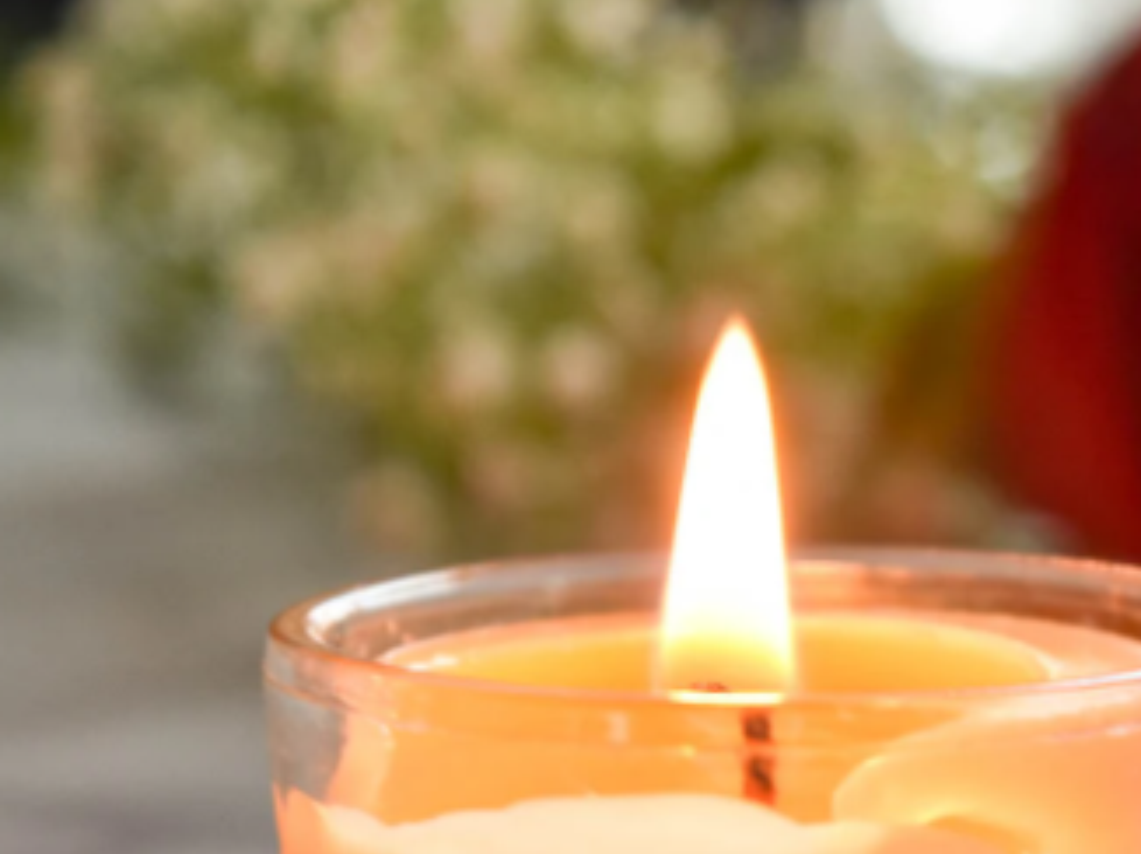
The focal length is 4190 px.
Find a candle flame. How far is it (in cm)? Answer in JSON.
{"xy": [729, 540], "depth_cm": 22.1}
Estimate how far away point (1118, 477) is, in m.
0.323
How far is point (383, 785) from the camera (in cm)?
21.0
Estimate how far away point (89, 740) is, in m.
0.318
